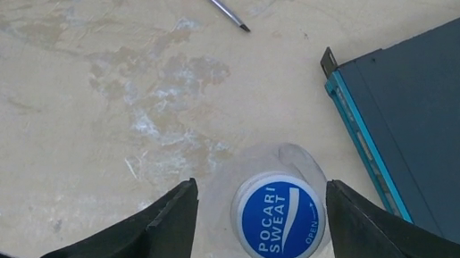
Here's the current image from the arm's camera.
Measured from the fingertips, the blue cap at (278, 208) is 26 millimetres away.
